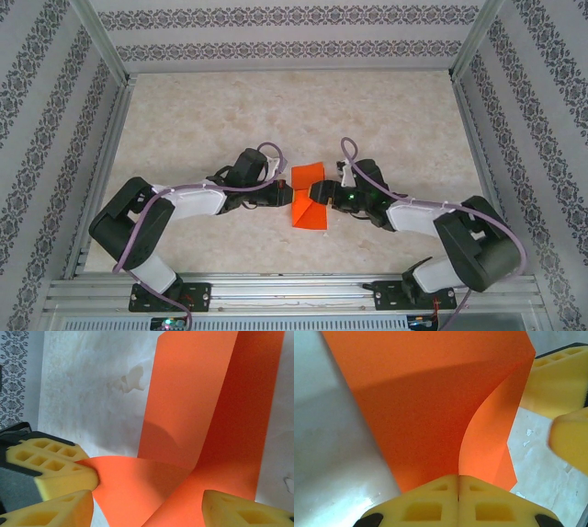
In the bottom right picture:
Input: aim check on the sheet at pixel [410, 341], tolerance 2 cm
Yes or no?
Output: no
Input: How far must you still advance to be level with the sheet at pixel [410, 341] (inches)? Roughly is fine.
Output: 2
